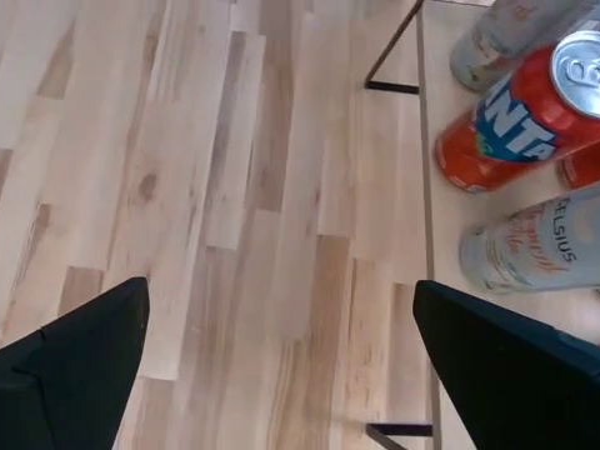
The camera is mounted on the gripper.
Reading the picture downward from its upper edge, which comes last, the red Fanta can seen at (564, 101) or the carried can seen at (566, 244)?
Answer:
the carried can
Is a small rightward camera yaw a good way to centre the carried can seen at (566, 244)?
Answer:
yes
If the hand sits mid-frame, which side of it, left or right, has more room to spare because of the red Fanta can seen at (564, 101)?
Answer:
left
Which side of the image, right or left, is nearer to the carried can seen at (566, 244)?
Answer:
right
